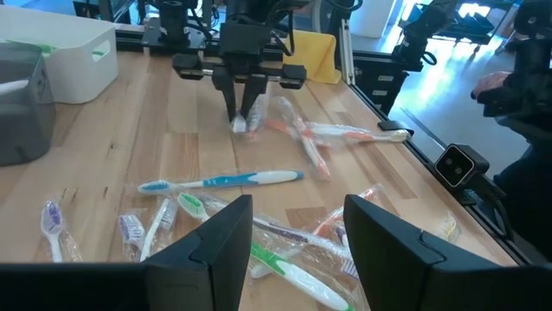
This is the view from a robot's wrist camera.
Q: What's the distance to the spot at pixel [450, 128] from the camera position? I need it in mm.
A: ~2436 millimeters
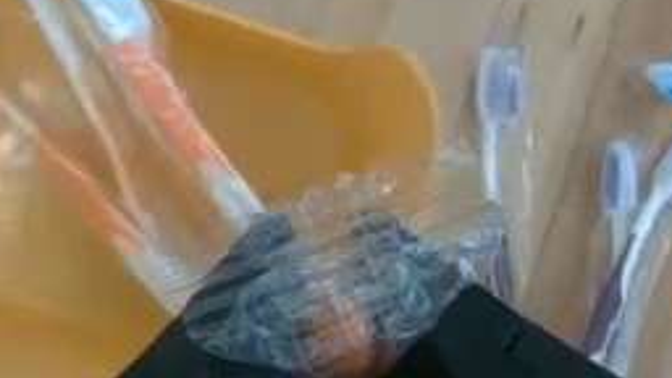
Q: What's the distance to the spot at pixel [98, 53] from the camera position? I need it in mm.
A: ~271 millimeters
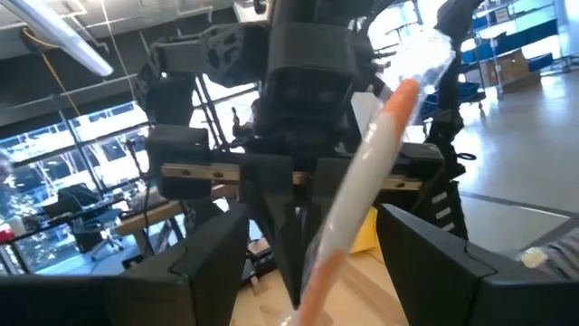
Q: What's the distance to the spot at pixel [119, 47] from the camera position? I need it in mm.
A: ~3713 millimeters
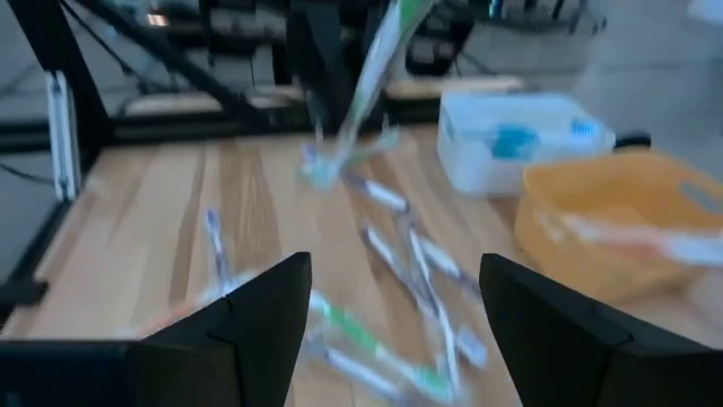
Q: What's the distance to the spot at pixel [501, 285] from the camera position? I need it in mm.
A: ~93 millimeters
